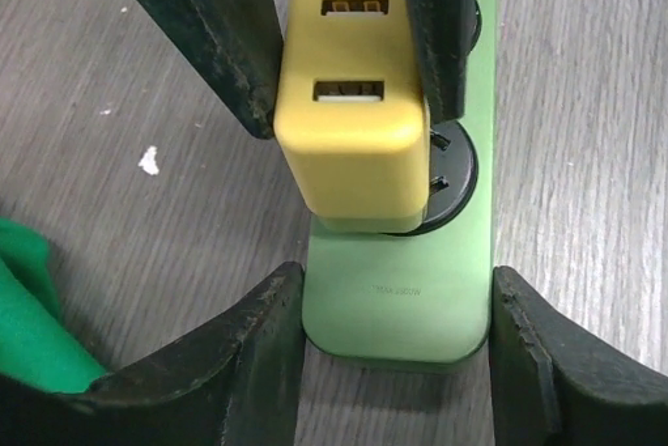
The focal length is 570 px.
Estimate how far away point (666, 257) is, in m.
0.16
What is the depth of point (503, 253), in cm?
16.7
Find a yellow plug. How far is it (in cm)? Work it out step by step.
Location: (350, 123)
Edges: (277, 98), (422, 98)
Span in pixels = 422 - 277 = 145 px
True span: about 2.5 cm
Distance = focal length * true span / span in pixels = 570 * 2.5 / 145 = 9.8 cm
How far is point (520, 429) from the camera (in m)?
0.09
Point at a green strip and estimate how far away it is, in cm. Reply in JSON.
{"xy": [396, 296], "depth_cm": 13.2}
